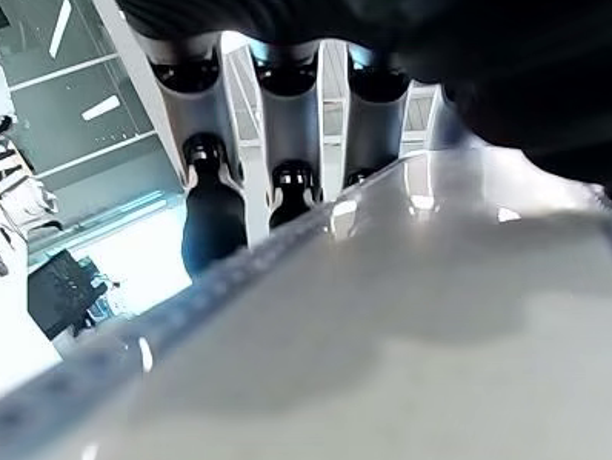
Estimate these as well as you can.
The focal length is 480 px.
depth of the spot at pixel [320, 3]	2.6in
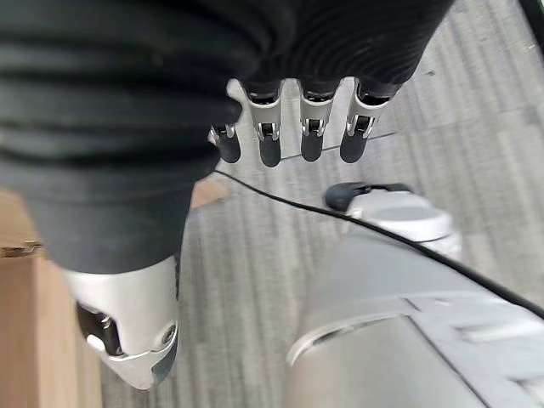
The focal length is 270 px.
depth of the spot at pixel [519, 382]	4.9in
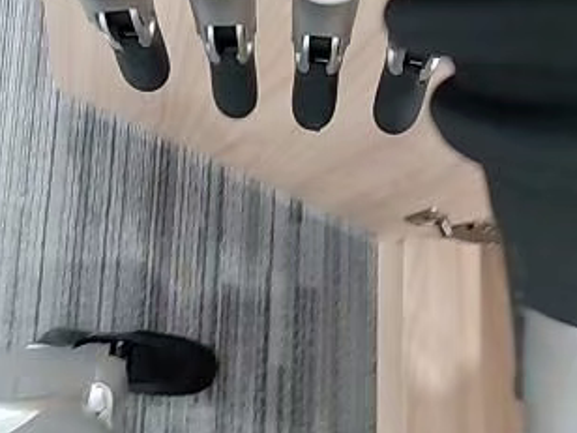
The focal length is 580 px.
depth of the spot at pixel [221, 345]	25.9in
